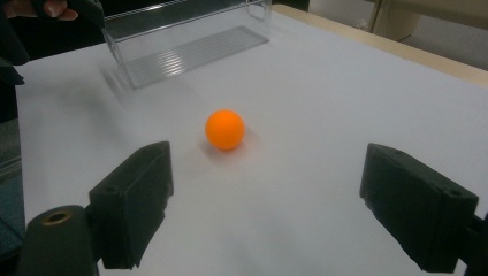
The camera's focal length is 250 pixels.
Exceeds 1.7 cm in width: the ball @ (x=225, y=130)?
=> yep
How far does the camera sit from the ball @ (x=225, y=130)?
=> 24.1 cm from the camera.
